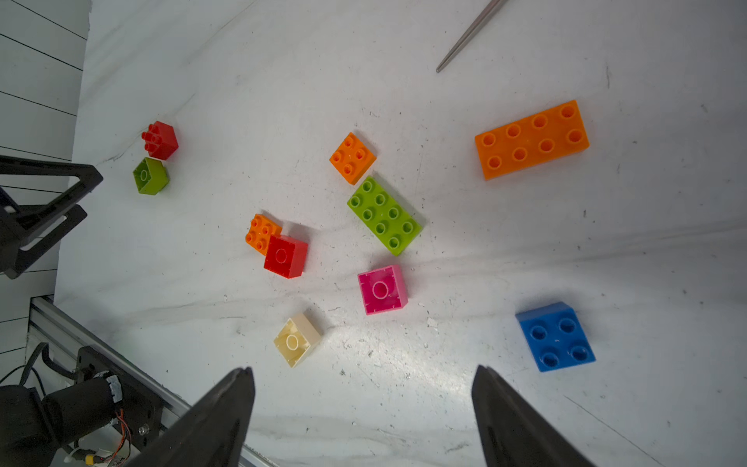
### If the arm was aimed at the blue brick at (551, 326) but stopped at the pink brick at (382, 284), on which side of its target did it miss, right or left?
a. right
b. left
b

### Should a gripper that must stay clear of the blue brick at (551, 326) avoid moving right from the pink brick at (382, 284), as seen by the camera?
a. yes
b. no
a

